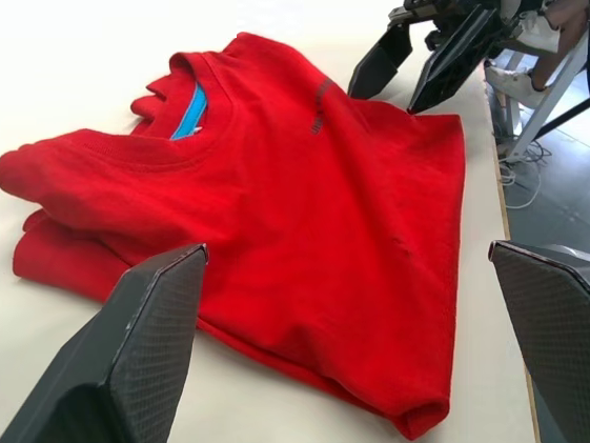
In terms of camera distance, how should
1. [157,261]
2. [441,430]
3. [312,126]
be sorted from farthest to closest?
1. [312,126]
2. [441,430]
3. [157,261]

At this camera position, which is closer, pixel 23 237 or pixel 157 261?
pixel 157 261

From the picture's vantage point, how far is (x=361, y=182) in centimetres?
23.6

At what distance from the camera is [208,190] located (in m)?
0.225

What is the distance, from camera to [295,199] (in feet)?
0.772

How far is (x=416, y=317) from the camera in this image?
180 millimetres

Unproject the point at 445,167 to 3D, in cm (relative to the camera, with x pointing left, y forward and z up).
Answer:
(-9.6, 26.2, 3.4)

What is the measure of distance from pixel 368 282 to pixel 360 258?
0.015 metres

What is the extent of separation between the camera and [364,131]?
27.3cm

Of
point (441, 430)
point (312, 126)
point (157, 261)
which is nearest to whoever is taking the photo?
point (157, 261)

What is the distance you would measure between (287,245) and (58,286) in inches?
4.21

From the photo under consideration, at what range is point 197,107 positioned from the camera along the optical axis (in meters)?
0.273

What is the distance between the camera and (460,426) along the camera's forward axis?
17.1 cm

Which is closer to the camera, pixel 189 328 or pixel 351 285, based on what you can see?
pixel 189 328

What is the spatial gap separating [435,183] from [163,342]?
0.696 feet

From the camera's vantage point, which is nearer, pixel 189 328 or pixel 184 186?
pixel 189 328

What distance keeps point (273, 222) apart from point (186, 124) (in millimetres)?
92

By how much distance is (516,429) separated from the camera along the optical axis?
174 mm

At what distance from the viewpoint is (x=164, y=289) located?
7.5 cm

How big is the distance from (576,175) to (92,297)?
1.458 metres

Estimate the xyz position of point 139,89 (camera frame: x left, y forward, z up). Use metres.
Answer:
(0.110, 0.294, 0.093)

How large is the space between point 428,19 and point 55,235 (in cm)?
27.1

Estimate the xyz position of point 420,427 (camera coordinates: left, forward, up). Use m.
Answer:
(-0.049, 0.159, -0.080)
